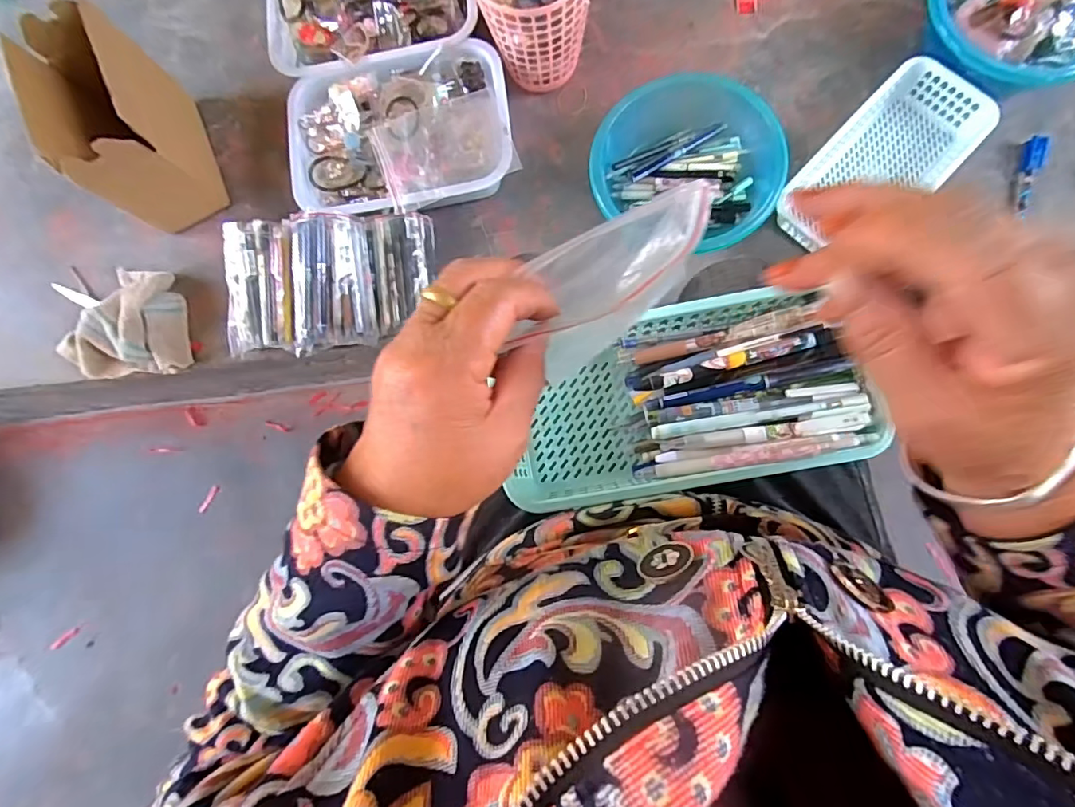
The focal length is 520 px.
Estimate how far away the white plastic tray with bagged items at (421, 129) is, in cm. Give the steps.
Endpoints: (287, 126), (510, 125)
Physical size ≈ 28.9 cm
Size in pixels = √((510 - 287)² + (126 - 125)²) = 223 px
Depth = focal length × physical size / size in pixels = 520 × 28.9 / 223 = 67.4 cm
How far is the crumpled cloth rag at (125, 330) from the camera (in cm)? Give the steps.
Endpoints: (55, 348), (192, 348)
Physical size ≈ 18.8 cm
Size in pixels = 192 - 55 = 137 px
Depth = focal length × physical size / size in pixels = 520 × 18.8 / 137 = 71.4 cm
